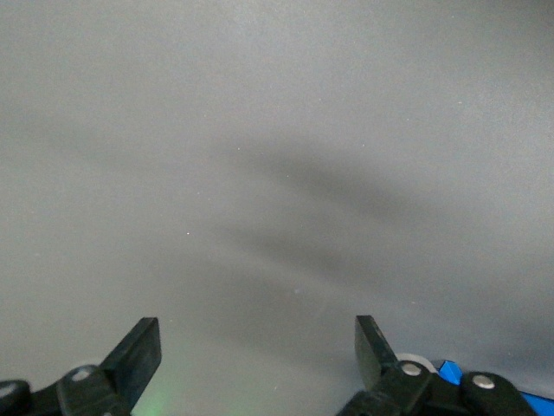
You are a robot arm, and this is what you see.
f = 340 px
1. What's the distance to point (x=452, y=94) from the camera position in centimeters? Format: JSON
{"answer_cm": 34.4}
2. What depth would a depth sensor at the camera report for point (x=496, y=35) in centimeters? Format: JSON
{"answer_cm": 32.2}
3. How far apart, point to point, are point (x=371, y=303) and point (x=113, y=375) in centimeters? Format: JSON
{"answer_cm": 38.3}
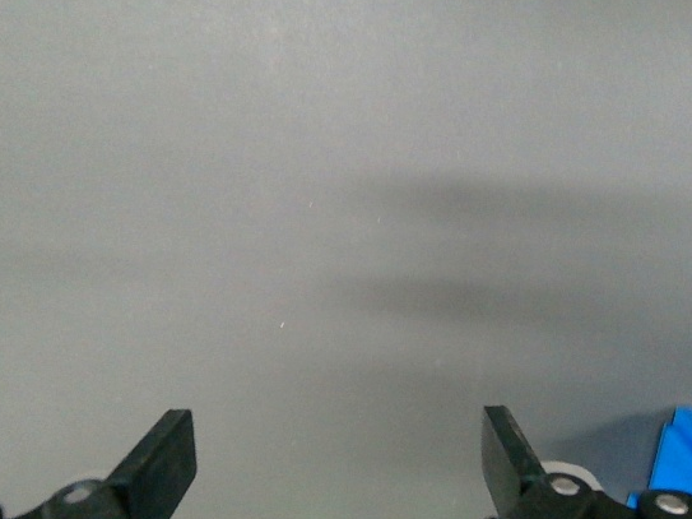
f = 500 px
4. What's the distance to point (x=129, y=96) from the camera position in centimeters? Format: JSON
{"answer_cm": 42.7}
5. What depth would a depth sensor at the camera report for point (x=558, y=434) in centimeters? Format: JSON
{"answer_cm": 50.2}
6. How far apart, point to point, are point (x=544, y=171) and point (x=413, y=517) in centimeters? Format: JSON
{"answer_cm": 40.4}
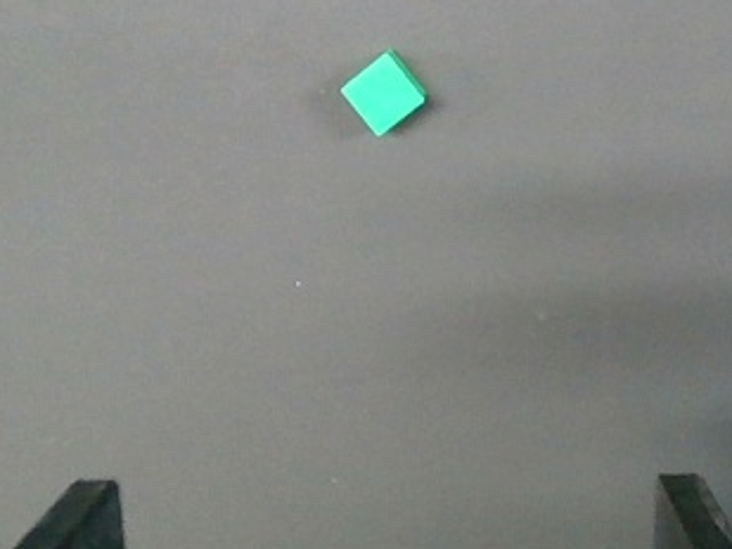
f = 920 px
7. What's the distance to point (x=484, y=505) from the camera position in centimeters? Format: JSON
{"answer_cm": 64.4}
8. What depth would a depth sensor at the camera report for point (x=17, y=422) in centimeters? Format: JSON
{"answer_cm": 65.3}
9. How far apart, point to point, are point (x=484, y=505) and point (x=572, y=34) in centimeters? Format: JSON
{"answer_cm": 32.4}
